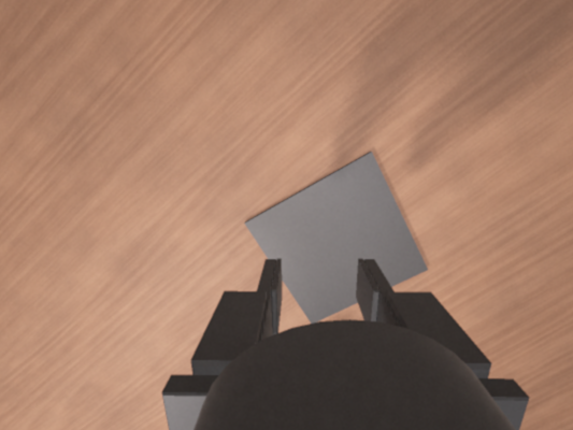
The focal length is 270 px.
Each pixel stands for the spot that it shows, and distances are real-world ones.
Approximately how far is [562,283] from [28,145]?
1.319ft

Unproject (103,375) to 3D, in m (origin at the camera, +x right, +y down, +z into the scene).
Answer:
(-0.164, 0.145, 0.248)

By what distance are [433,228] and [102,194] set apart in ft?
0.786

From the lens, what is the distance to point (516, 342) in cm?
22.5

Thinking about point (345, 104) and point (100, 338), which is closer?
point (345, 104)

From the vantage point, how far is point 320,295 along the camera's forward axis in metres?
0.213

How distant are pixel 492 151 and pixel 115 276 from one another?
28.9 centimetres

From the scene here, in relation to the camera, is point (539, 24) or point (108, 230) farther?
point (108, 230)

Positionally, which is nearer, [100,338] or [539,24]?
[539,24]

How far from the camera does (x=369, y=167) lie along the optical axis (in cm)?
18.3

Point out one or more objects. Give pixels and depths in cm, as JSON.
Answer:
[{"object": "tile", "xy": [337, 237], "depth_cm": 19.9}]

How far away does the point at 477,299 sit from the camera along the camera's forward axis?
214 mm

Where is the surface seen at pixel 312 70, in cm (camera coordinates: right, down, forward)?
(1.6, -8.9, 17.1)

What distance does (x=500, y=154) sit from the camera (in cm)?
18.2

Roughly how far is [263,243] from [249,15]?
0.143 metres

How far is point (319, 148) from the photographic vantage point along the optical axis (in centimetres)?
18.4

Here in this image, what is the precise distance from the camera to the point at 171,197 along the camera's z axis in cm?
19.7

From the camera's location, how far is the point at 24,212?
0.204m
